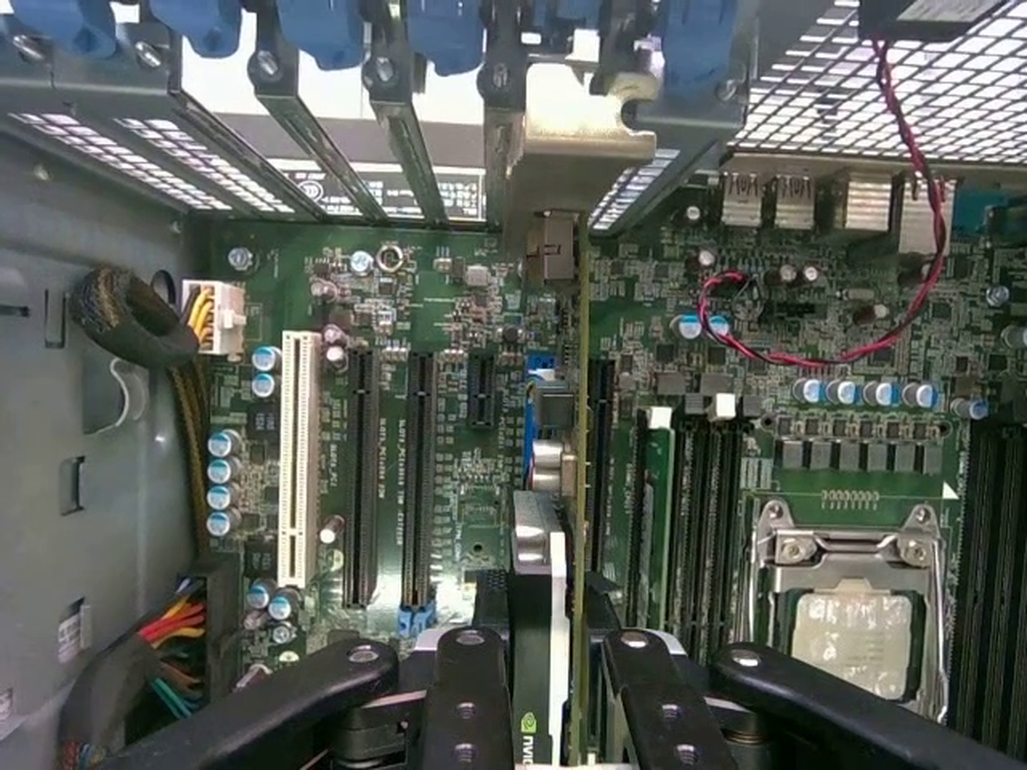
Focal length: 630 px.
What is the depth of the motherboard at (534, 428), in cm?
22.7
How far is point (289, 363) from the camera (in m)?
0.209
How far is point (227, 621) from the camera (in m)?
0.209
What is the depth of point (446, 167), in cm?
15.4
